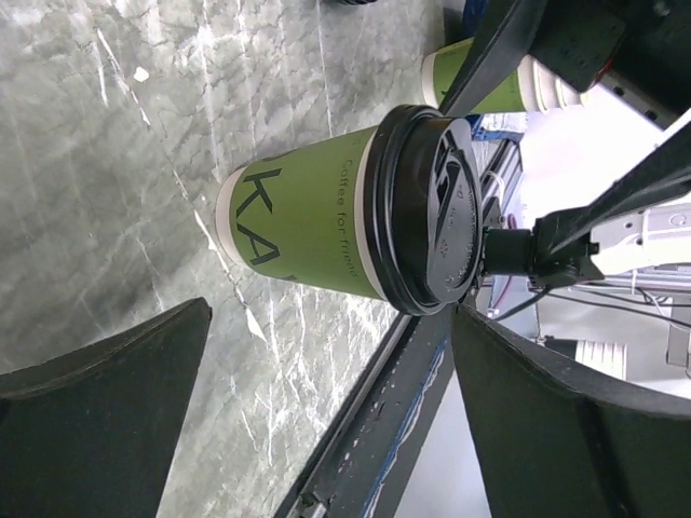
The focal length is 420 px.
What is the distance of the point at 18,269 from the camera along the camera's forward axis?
152 mm

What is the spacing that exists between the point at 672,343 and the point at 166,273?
945mm

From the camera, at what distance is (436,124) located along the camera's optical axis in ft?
0.533

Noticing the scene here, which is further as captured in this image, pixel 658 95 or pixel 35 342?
pixel 658 95

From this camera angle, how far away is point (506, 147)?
0.712 metres

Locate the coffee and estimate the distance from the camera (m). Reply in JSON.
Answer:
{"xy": [313, 221], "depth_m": 0.175}

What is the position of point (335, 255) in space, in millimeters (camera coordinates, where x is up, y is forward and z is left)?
(3, 171, 4)

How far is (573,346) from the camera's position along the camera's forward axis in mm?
853

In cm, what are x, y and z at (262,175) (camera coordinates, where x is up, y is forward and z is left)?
(4.2, 20.4, 3.9)

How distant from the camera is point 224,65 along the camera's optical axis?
0.731ft

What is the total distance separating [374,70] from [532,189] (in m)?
0.559

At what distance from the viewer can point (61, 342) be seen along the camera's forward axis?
0.538ft

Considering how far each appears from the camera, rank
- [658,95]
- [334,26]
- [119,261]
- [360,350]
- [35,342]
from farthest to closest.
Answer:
[360,350] → [334,26] → [658,95] → [119,261] → [35,342]

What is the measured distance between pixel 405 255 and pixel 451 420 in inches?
16.94

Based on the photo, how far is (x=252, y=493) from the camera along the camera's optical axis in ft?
0.828

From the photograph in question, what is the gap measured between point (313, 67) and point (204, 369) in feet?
0.671

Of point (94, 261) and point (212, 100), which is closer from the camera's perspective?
point (94, 261)

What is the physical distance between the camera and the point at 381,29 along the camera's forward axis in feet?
1.165
